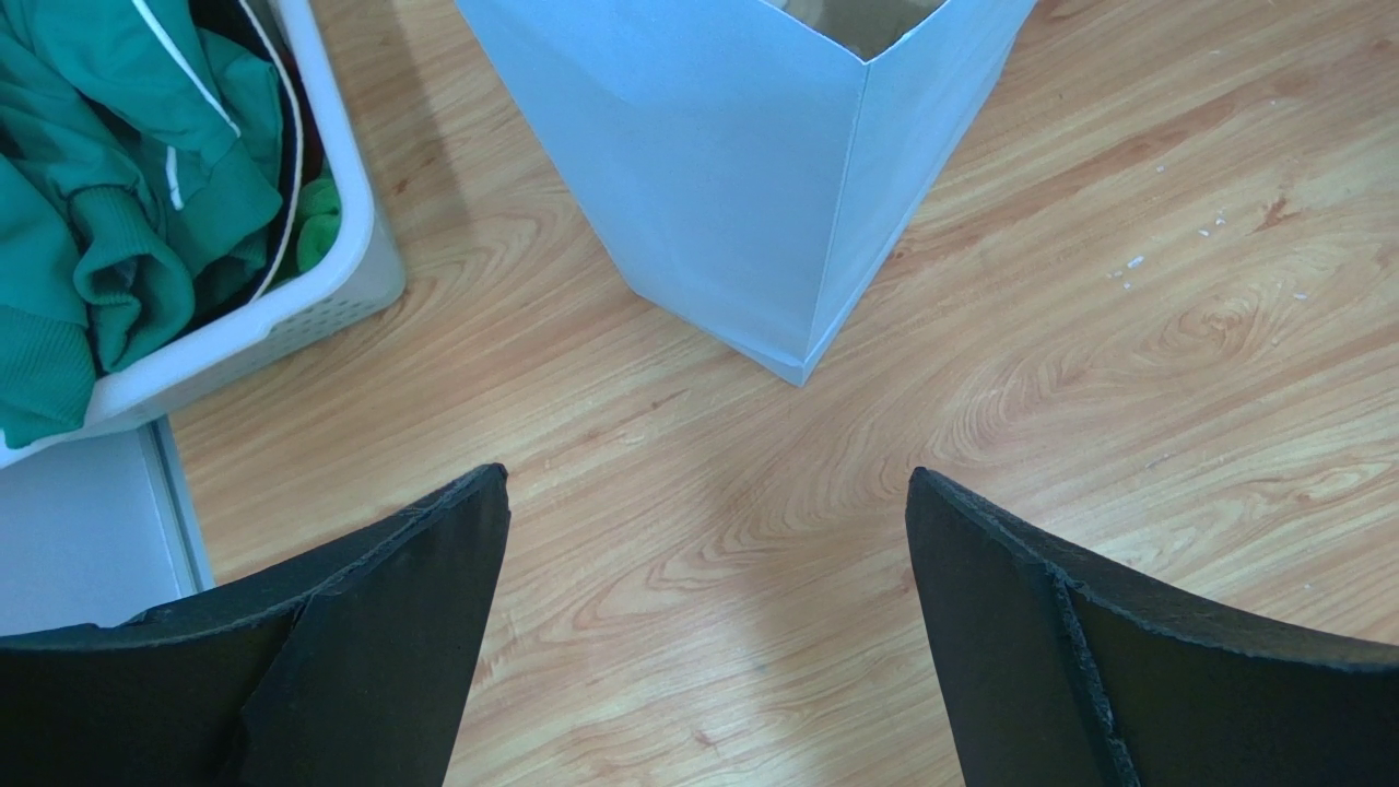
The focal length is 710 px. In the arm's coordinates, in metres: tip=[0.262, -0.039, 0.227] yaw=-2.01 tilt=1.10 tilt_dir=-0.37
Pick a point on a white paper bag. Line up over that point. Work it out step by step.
White paper bag: pixel (750, 149)
Spot straight below the gripper: (762, 530)
Gap right in the image ≈ 0.010 m
Gap up in the image ≈ 0.077 m
Image right, in the arm's axes = (cos(yaw), sin(yaw)) = (cos(-2.01), sin(-2.01)) = (-0.425, -0.905)
Image up, in the arm's axes = (-sin(yaw), cos(yaw)) = (0.905, -0.425)
Move = gap right × image right + gap up × image up = 0.010 × (-0.425, -0.905) + 0.077 × (0.905, -0.425) = (0.065, -0.042) m
Goal = tip + move = (0.262, -0.039) + (0.065, -0.042) = (0.327, -0.081) m
Distance to move = √(0.065² + (-0.042)²) = 0.077 m
Lined up before the move (within 0.02 m)? 0.077 ≥ 0.02, so no
